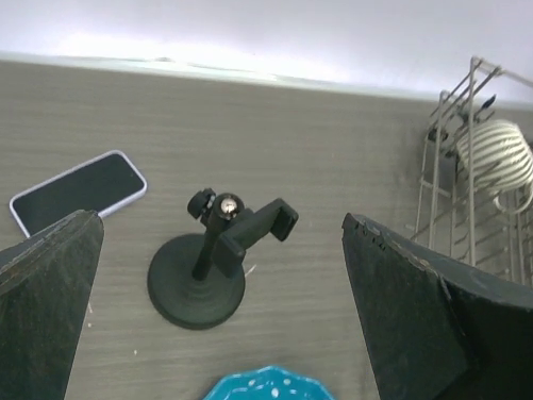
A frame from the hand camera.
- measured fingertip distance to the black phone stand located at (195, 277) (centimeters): 33
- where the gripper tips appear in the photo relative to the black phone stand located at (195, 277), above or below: above
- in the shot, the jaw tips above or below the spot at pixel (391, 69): below
